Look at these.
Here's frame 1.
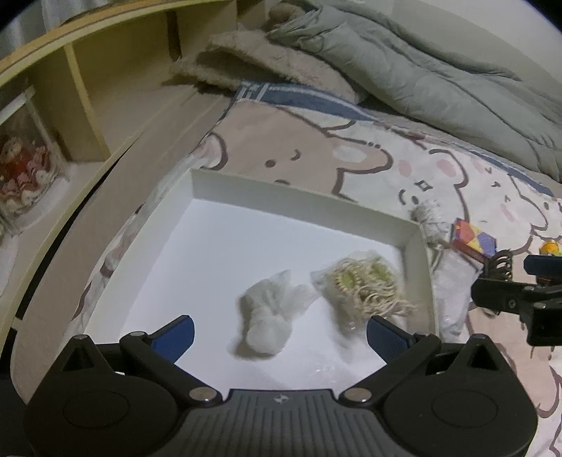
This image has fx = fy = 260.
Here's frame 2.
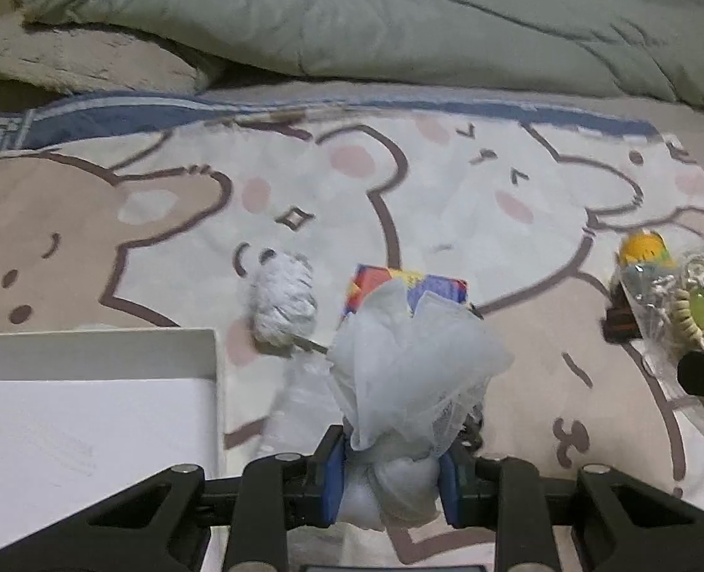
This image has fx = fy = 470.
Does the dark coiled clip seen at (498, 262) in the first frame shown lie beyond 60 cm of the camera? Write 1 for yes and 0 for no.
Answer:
0
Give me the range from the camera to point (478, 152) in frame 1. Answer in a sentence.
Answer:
The distance between the lens and point (478, 152) in frame 1 is 53.3 cm.
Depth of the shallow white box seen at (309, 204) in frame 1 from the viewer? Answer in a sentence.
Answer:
The z-distance from the camera to the shallow white box seen at (309, 204) in frame 1 is 33.0 cm.
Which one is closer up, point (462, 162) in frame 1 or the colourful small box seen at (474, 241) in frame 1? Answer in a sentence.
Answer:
Between point (462, 162) in frame 1 and the colourful small box seen at (474, 241) in frame 1, the one that comes first in depth is the colourful small box seen at (474, 241) in frame 1.
